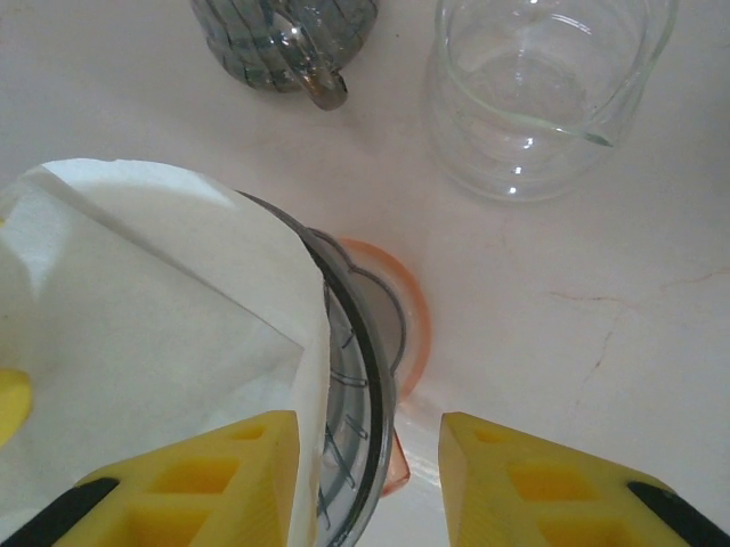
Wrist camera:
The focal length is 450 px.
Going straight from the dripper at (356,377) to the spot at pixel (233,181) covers 0.216 m.
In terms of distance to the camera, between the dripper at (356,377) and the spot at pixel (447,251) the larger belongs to the spot at pixel (447,251).
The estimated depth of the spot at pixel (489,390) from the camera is 0.248 m.
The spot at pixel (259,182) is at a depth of 0.281 m.
